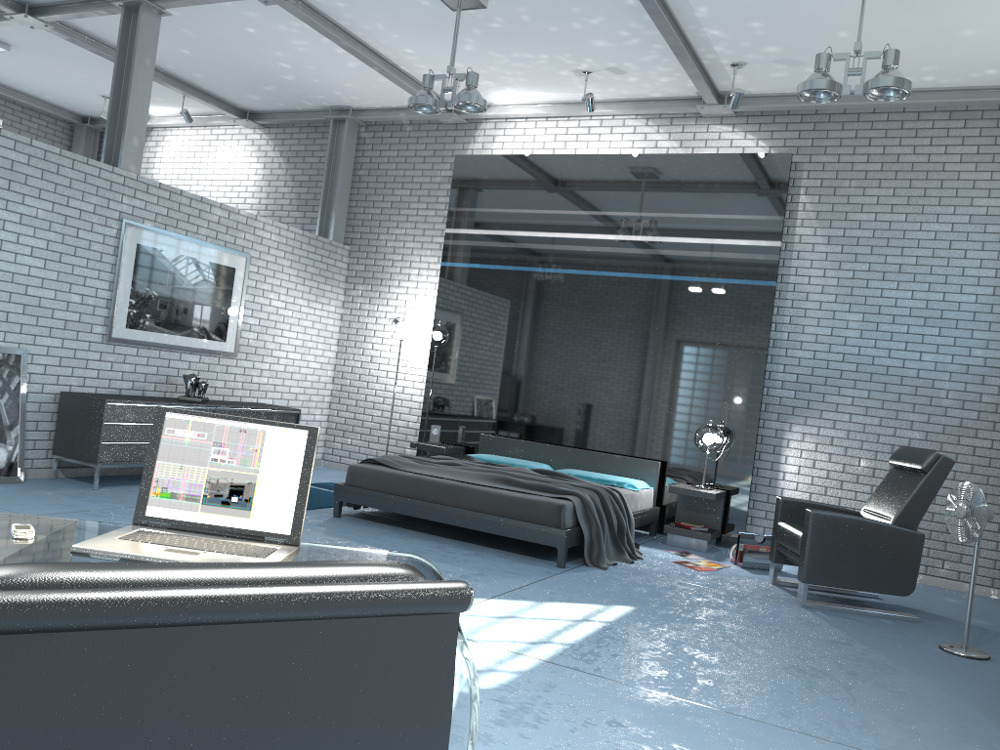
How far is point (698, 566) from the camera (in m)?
6.480
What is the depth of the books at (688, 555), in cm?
694.0
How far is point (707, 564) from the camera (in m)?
6.616
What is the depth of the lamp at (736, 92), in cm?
710.0
